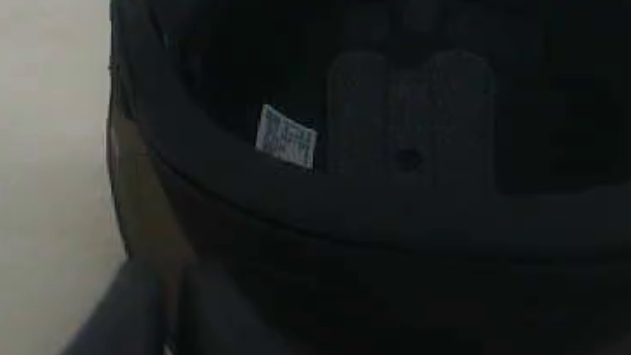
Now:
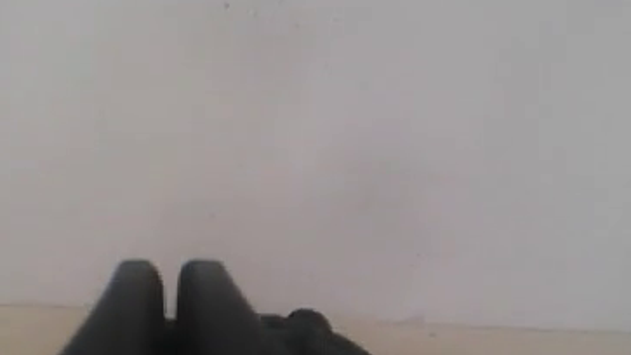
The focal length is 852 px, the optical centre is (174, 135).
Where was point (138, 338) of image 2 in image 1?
on the gripper
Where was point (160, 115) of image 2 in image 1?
out of view
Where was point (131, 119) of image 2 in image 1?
out of view
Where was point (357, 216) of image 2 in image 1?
out of view
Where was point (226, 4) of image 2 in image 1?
out of view
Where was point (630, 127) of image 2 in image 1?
out of view
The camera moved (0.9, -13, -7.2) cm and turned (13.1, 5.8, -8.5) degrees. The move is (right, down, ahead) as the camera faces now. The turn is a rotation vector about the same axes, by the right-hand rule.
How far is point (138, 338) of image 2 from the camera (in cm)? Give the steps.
Same point in image 1: it moves with the camera, so can't triangulate
Depth by eye ≈ 9.1 cm
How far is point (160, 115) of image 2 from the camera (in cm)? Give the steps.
Same point in image 1: out of view, so can't triangulate
Depth by eye ≈ 67.1 cm
